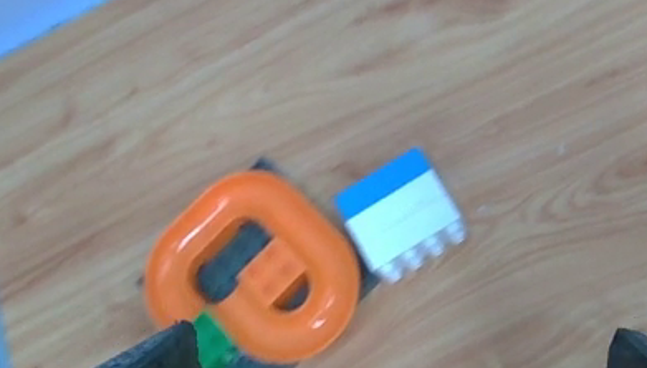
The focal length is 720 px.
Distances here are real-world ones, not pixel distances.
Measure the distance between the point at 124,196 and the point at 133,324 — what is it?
0.100 m

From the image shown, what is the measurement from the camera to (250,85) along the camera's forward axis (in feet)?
1.842

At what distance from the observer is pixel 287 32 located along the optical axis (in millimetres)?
567

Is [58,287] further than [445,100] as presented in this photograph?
Yes

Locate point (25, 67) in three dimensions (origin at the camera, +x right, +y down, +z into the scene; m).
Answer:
(-0.247, -0.095, 0.645)

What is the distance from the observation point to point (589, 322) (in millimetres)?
416

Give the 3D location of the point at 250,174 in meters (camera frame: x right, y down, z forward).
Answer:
(-0.048, -0.005, 0.499)

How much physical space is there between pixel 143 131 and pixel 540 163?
305 millimetres

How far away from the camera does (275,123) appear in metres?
0.542

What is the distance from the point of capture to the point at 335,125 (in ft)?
1.722

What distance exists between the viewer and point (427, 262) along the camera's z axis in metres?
0.464

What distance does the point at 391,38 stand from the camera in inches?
21.06

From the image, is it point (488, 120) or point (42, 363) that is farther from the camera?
point (42, 363)

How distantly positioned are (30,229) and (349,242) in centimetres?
26.2

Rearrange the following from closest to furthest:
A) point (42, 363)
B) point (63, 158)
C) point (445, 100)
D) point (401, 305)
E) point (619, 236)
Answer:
point (619, 236) < point (401, 305) < point (445, 100) < point (42, 363) < point (63, 158)

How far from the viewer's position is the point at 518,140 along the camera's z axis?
18.63 inches

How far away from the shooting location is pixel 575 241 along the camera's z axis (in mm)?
437

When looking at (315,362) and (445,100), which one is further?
(445,100)

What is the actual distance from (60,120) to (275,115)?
0.188 metres

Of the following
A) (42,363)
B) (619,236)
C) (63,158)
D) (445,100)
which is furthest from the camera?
(63,158)

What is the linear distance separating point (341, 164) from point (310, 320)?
11.9cm

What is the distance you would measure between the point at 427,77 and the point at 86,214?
0.912 feet

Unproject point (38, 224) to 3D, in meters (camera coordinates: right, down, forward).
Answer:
(-0.218, 0.033, 0.582)
